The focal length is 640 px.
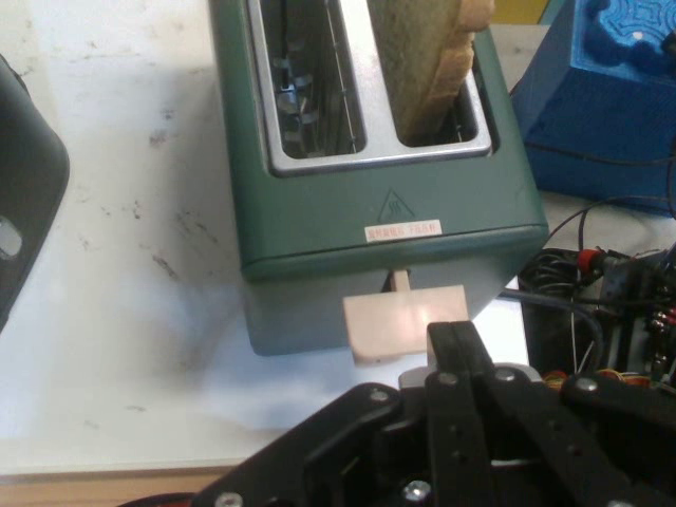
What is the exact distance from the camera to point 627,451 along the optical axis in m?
0.13

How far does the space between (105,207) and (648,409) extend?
36.1cm

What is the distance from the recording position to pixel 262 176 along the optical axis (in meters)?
0.25

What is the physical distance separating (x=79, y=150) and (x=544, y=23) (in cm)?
102.1

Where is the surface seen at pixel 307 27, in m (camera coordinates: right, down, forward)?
(-0.018, -0.129, 0.367)

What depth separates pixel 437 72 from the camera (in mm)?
270

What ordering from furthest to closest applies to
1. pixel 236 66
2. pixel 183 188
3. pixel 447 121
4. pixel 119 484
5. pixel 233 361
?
pixel 183 188 > pixel 233 361 > pixel 119 484 > pixel 447 121 > pixel 236 66

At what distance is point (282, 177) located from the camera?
25.3cm

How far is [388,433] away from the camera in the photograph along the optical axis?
130mm

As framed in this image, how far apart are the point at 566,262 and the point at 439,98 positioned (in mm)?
602

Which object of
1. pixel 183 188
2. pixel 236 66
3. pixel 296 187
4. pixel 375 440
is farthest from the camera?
pixel 183 188

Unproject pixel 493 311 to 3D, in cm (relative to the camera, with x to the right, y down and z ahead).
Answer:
(9.9, 3.7, 41.0)

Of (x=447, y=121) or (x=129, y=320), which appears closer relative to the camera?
(x=447, y=121)

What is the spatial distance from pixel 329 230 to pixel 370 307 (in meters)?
0.04

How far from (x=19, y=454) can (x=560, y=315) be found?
0.58 meters

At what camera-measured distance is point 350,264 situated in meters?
0.25

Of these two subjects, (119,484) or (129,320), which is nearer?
(119,484)

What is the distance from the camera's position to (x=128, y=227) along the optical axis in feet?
1.35

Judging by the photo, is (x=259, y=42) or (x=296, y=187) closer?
(x=296, y=187)

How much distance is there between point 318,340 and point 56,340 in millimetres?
158

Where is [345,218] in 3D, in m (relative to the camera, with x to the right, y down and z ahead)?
(0.003, -0.014, 0.249)

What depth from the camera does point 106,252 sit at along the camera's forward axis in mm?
403

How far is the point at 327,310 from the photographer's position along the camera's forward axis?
29.8cm
